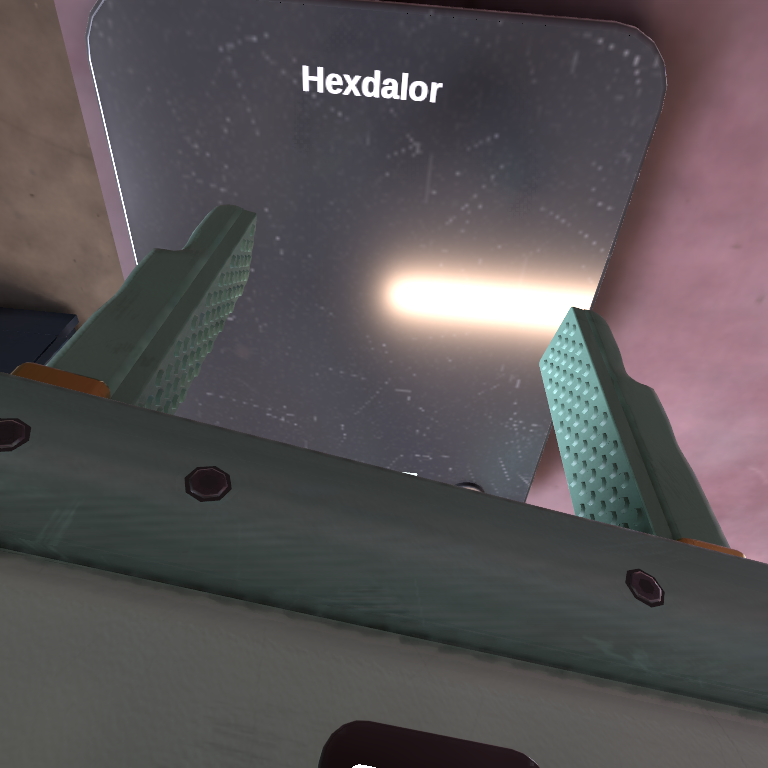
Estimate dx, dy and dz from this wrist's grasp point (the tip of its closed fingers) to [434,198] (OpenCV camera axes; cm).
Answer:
(1.0, -3.6, 3.5)

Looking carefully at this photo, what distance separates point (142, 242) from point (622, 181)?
0.536 ft

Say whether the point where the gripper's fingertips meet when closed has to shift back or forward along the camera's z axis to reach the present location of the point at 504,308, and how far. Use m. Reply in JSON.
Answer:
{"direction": "forward", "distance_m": 0.059}

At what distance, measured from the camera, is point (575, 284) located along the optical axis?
202mm

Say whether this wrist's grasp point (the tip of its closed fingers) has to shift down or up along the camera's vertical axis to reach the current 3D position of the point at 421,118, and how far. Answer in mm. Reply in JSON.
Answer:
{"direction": "up", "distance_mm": 55}

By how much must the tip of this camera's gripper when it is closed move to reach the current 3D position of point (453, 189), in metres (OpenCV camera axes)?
(0.016, -0.039, 0.033)

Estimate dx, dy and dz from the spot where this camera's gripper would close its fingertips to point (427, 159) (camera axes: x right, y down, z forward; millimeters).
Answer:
(7, -46, 27)

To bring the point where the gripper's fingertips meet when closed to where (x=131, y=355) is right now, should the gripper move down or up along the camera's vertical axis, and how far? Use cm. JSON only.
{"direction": "down", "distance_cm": 2.0}

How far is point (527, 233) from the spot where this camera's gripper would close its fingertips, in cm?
6.4

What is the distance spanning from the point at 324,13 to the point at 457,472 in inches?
7.41

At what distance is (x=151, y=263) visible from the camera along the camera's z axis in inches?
4.30

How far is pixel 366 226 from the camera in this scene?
0.193 metres

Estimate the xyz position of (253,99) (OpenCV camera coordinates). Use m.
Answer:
(-0.039, -0.085, 0.171)

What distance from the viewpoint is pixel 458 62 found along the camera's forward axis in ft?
0.527

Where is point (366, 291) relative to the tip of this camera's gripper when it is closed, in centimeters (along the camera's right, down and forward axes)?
(-1.3, -1.0, 5.9)

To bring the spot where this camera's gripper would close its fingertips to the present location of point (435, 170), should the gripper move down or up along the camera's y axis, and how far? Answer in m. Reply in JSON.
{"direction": "up", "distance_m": 0.043}

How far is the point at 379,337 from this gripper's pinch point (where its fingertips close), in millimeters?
72

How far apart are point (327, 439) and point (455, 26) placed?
0.167 m

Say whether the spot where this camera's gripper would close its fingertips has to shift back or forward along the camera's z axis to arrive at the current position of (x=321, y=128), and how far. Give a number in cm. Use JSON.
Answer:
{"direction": "forward", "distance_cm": 2.4}

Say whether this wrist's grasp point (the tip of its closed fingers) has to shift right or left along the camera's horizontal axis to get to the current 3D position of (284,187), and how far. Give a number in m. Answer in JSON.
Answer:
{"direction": "left", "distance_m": 0.039}
